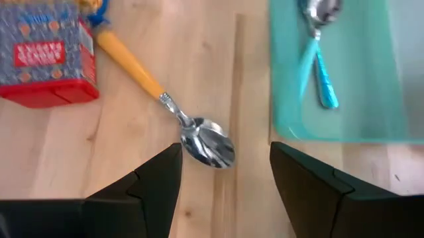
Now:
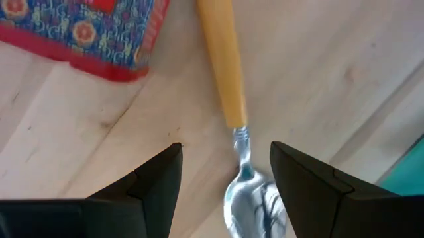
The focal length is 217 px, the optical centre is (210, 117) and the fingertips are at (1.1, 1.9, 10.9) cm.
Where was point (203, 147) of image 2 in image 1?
[153, 122]
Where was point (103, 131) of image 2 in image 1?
[90, 143]
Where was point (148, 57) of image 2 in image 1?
[91, 79]
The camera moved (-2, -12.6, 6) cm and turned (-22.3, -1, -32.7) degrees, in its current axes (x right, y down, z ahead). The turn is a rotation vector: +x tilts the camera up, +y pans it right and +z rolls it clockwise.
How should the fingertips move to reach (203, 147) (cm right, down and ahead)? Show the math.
Same point in image 1: (153, 122)
Lens distortion: small
Without the rotation = (153, 122) rotated by (22.3, 1, 32.7) degrees = (184, 4)
Parallax in y = 4 - 147 = -143 px
Pixels from centre = 4 - 117 = -113 px
Depth = (focal length * move down - pixels from centre * move ahead) / parallax = (217 * (-12.6) - (-113) * 6) / (-143) = (-2734.2 - (-678)) / (-143) = -2056.2 / (-143) = 14.4 cm
Right of the camera = (x - centre x) * depth / focal length = (203 - 210) * 14.4 / 217 = -0.5 cm
Down from the camera = (y - centre y) * depth / focal length = (147 - 117) * 14.4 / 217 = 2.0 cm
Offset = (right, down, depth) - fingertips = (-0.5, 2.0, 14.4) - (1.1, 1.9, 10.9) = (-1.6, 0.1, 3.5) cm
Would closing now pinch that exact spot? no
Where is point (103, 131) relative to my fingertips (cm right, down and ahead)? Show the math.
Same point in image 1: (90, 143)
Lens distortion: small
Without the rotation = (90, 143) rotated by (22.3, 1, 32.7) degrees = (114, -14)
Parallax in y = -14 - 131 = -145 px
Pixels from centre = -14 - 117 = -131 px
Depth = (focal length * move down - pixels from centre * move ahead) / parallax = (217 * (-12.6) - (-131) * 6) / (-145) = (-2734.2 - (-786)) / (-145) = -1948.2 / (-145) = 13.4 cm
Right of the camera = (x - centre x) * depth / focal length = (103 - 210) * 13.4 / 217 = -6.6 cm
Down from the camera = (y - centre y) * depth / focal length = (131 - 117) * 13.4 / 217 = 0.9 cm
Offset = (right, down, depth) - fingertips = (-6.6, 0.9, 13.4) - (1.1, 1.9, 10.9) = (-7.7, -1.0, 2.5) cm
Would closing now pinch that exact spot? no
